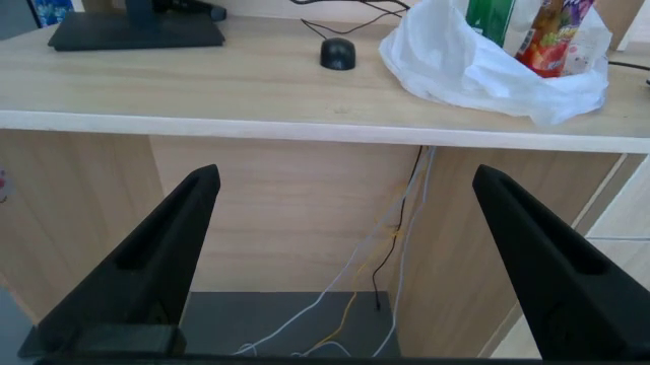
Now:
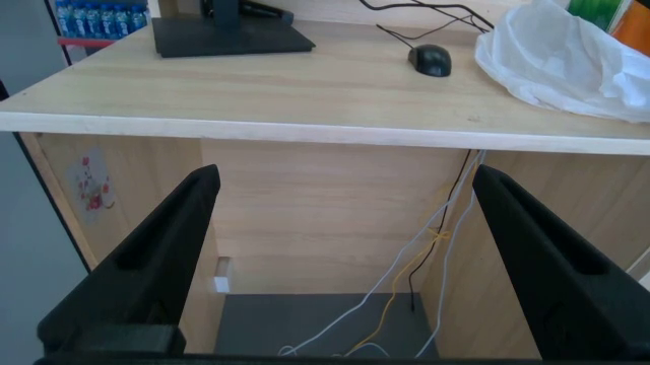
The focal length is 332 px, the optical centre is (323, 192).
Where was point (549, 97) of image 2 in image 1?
[433, 90]
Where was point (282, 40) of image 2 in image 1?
[191, 34]
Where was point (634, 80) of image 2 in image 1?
[490, 72]
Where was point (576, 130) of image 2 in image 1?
[447, 122]
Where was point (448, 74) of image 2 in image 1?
[351, 67]
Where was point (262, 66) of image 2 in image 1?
[157, 60]
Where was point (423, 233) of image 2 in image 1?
[381, 231]
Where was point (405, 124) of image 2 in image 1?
[261, 116]
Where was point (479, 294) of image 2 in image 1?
[430, 293]
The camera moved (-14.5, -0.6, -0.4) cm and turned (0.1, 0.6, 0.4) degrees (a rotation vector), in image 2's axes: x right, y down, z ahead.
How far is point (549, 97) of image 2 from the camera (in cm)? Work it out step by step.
In image 1: (433, 90)
Lens distortion: small
Without the rotation = (433, 90) rotated by (-0.1, -0.6, -0.4) degrees = (428, 90)
Disparity in x = 428 − 549 = -121 px
Pixels from centre = 428 − 323 = 105 px
Depth = (focal length × move right − pixels from centre × move ahead) ÷ disparity = (332 × (-14.5) − 105 × (-0.4)) ÷ (-121) = (-4814 − (-42)) ÷ (-121) = -4772 ÷ (-121) = 39.4 cm
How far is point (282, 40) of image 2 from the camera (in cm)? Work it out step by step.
In image 1: (191, 34)
Lens distortion: small
Without the rotation = (191, 34) rotated by (-0.1, -0.6, -0.4) degrees = (186, 35)
Disparity in x = 186 − 282 = -96 px
Pixels from centre = 186 − 323 = -137 px
Depth = (focal length × move right − pixels from centre × move ahead) ÷ disparity = (332 × (-14.5) − (-137) × (-0.4)) ÷ (-96) = (-4814 − 54.8) ÷ (-96) = -4868.8 ÷ (-96) = 50.7 cm
